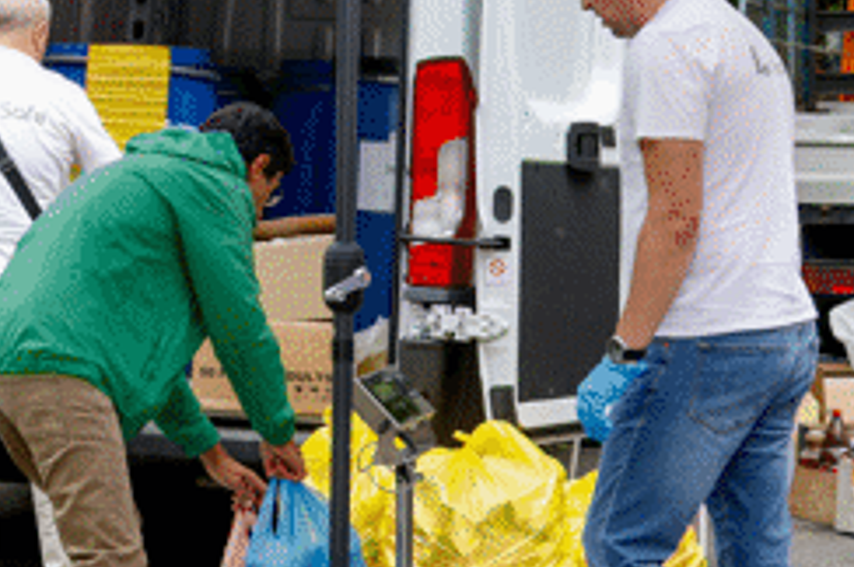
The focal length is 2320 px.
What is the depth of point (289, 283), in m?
7.059
